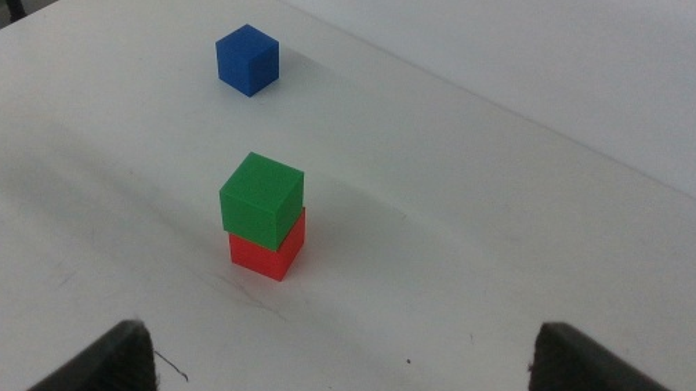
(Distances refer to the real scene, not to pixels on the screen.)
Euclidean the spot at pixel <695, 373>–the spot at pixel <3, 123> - 27.8 inches
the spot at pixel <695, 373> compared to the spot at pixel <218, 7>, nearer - The spot at pixel <695, 373>
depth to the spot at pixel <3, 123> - 25.8 inches
